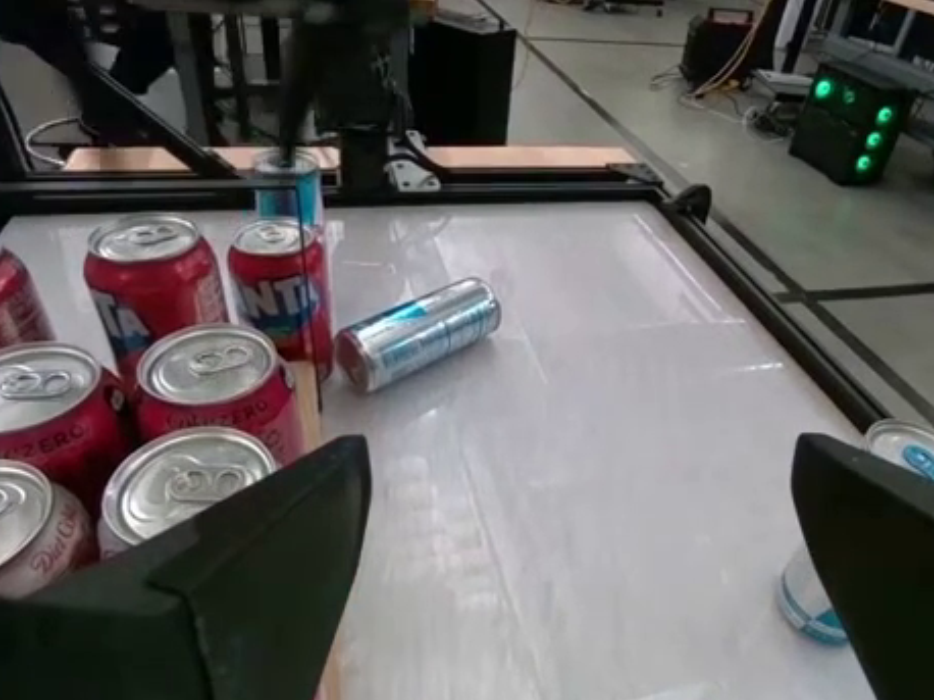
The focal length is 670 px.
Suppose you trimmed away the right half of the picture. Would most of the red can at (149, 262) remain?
Yes
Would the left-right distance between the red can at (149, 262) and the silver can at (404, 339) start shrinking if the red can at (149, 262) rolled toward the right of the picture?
Yes
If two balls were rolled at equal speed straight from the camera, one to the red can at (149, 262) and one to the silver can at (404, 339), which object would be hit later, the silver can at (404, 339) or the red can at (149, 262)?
The silver can
